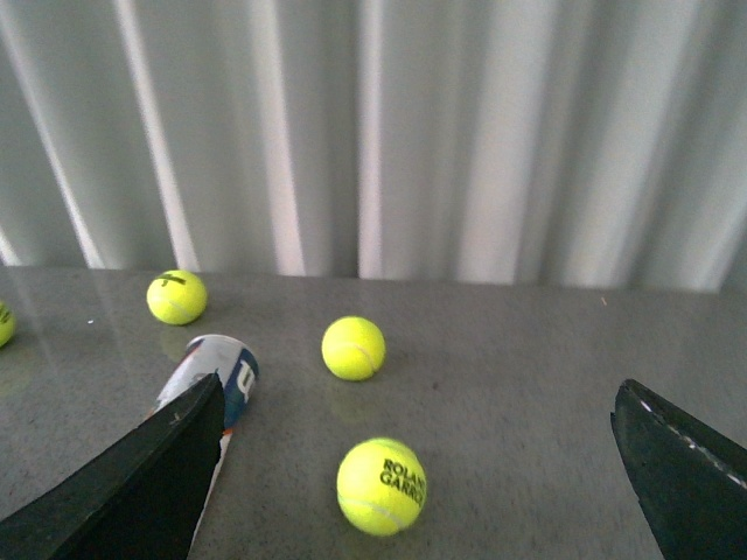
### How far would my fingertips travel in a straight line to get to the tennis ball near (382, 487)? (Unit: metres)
0.253m

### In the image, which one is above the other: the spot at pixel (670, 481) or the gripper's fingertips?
the gripper's fingertips

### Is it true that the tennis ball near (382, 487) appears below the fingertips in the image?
yes

